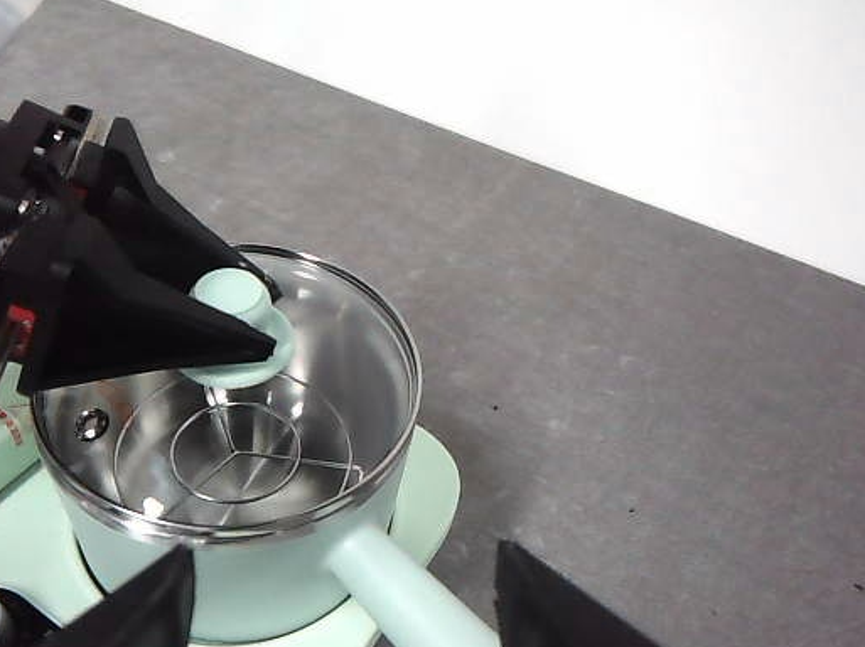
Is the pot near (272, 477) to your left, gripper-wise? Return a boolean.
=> True
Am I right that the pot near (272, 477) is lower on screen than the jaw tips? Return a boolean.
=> False.
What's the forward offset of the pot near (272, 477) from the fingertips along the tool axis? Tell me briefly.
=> Looking down the gripper's axis, the fingertips are behind the pot near (272, 477) by 0.206 m.
